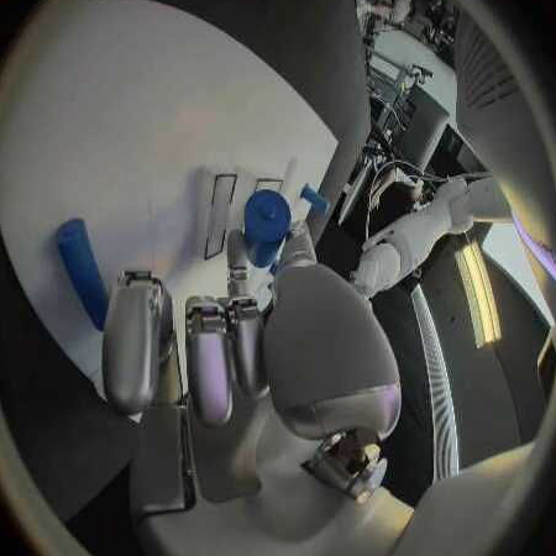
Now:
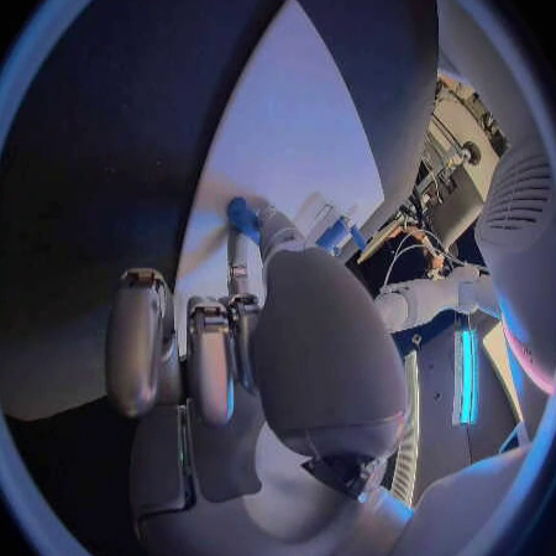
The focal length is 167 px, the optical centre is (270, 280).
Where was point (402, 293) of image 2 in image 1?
[388, 240]
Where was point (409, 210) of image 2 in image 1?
[375, 149]
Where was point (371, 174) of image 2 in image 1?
[296, 115]
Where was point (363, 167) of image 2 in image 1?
[275, 107]
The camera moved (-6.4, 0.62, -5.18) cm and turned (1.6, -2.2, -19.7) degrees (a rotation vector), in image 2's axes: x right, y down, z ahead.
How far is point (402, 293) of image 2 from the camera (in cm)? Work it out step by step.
Match in image 1: (388, 240)
Lens distortion: too large to triangulate
Depth by eye ≈ 37.7 cm
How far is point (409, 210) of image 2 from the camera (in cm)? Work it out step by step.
Match in image 1: (375, 149)
Lens distortion: too large to triangulate
Depth by eye ≈ 68.4 cm
